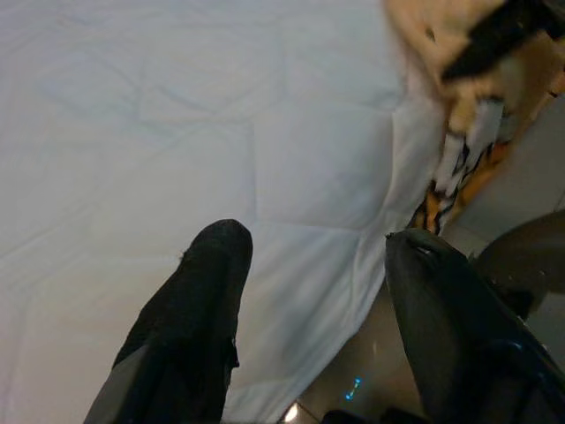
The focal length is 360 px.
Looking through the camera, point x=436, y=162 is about 31.5cm away.
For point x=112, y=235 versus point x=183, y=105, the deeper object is point x=183, y=105.
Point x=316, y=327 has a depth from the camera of 25.9cm.
